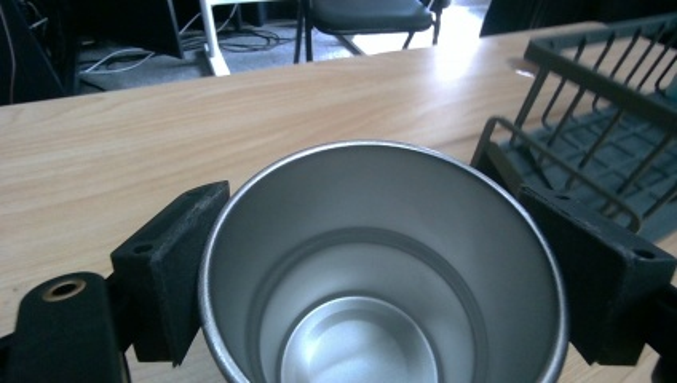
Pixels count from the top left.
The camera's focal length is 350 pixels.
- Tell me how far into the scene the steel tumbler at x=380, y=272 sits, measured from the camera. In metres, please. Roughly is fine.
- 0.12 m.
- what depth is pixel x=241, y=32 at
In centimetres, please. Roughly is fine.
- 189 cm.
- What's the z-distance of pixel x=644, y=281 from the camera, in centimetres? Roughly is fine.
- 6 cm.
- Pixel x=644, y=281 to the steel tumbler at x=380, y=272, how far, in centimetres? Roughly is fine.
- 7 cm.
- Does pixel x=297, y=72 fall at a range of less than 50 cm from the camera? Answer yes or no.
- Yes.
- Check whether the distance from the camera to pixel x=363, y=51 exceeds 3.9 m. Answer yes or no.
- No.
